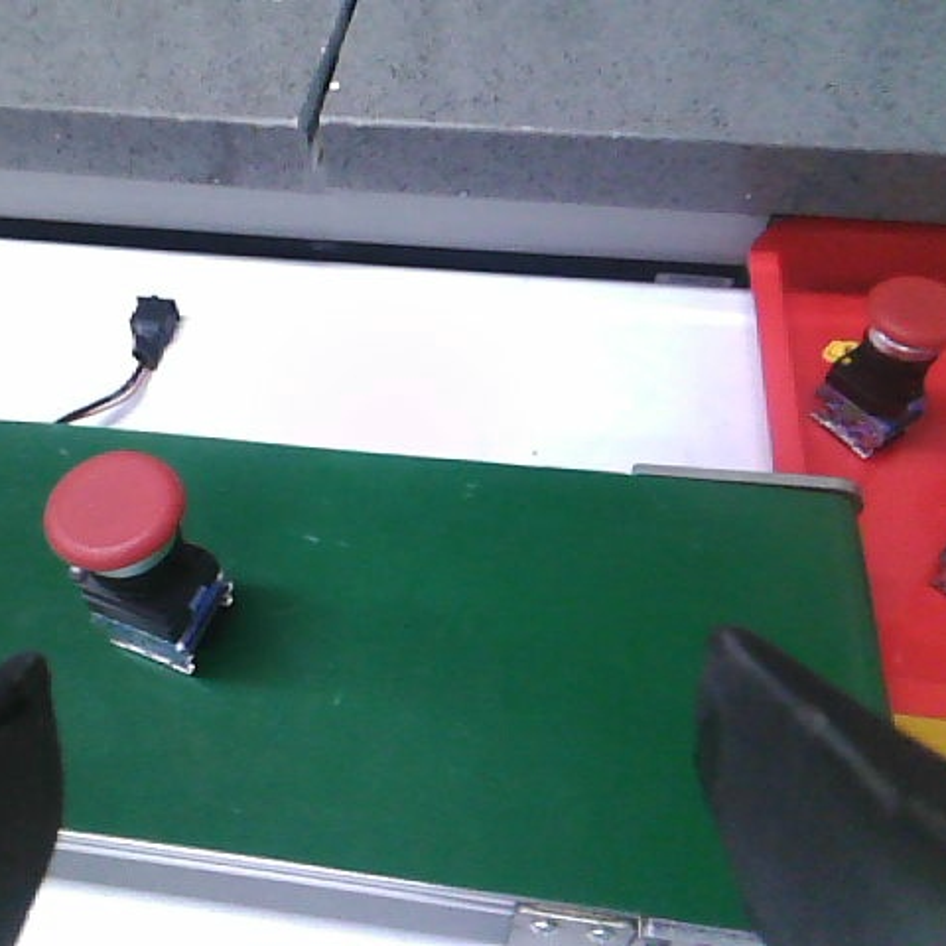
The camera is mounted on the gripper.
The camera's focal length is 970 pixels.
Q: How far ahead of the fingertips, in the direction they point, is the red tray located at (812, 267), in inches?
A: 15.0 in
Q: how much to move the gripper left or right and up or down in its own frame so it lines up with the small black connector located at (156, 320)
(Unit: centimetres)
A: Left: 11.1 cm, down: 3.9 cm
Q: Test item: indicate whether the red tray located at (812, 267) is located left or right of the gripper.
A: Right
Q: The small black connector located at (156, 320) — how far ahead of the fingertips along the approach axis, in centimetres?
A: 38.2 cm
